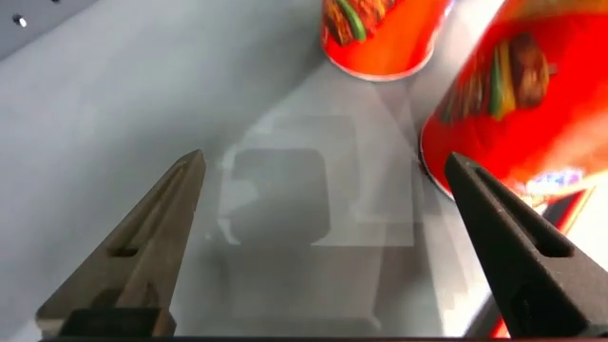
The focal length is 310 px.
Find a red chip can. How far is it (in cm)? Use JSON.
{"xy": [378, 32], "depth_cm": 14.6}
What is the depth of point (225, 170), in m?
0.152
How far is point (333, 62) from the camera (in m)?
0.174
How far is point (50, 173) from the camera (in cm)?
15.8
